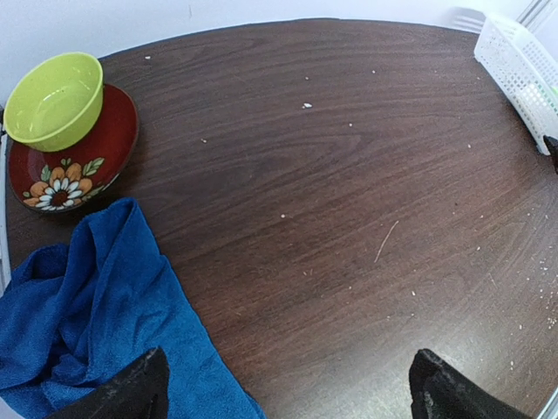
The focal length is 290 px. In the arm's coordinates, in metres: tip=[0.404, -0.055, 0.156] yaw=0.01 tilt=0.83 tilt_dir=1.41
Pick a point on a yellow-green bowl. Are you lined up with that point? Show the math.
Yellow-green bowl: pixel (53, 106)
Where the gripper would land, going straight down: (257, 348)
Gap right in the picture ≈ -0.242 m
Gap up in the picture ≈ 0.214 m
Picture right, in the arm's axes = (cos(yaw), sin(yaw)) = (cos(0.01), sin(0.01)) = (1.000, 0.010)
Picture up, in the arm's axes = (-sin(yaw), cos(yaw)) = (-0.010, 1.000)
Move = gap right × picture right + gap up × picture up = -0.242 × (1.000, 0.010) + 0.214 × (-0.010, 1.000) = (-0.244, 0.212) m
New position = tip + move = (0.404, -0.055) + (-0.244, 0.212) = (0.160, 0.157) m
Length of the move = √((-0.244)² + 0.212²) = 0.323 m
Lined up (within 0.02 m)? 0.323 ≥ 0.02, so no
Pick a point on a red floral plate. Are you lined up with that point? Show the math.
Red floral plate: pixel (51, 182)
Where the gripper would land, going straight down: (257, 348)
Gap right in the picture ≈ -0.215 m
Gap up in the picture ≈ 0.129 m
Picture right, in the arm's axes = (cos(yaw), sin(yaw)) = (cos(0.01), sin(0.01)) = (1.000, 0.010)
Picture up, in the arm's axes = (-sin(yaw), cos(yaw)) = (-0.010, 1.000)
Move = gap right × picture right + gap up × picture up = -0.215 × (1.000, 0.010) + 0.129 × (-0.010, 1.000) = (-0.216, 0.127) m
New position = tip + move = (0.404, -0.055) + (-0.216, 0.127) = (0.188, 0.072) m
Length of the move = √((-0.216)² + 0.127²) = 0.251 m
Lined up (within 0.02 m)? 0.251 ≥ 0.02, so no
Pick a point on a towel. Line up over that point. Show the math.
Towel: pixel (93, 301)
Where the gripper would land, going straight down: (257, 348)
Gap right in the picture ≈ -0.128 m
Gap up in the picture ≈ 0.024 m
Picture right, in the arm's axes = (cos(yaw), sin(yaw)) = (cos(0.01), sin(0.01)) = (1.000, 0.010)
Picture up, in the arm's axes = (-sin(yaw), cos(yaw)) = (-0.010, 1.000)
Move = gap right × picture right + gap up × picture up = -0.128 × (1.000, 0.010) + 0.024 × (-0.010, 1.000) = (-0.128, 0.023) m
New position = tip + move = (0.404, -0.055) + (-0.128, 0.023) = (0.276, -0.032) m
Length of the move = √((-0.128)² + 0.023²) = 0.130 m
Lined up already (within 0.02 m)? 0.130 ≥ 0.02, so no
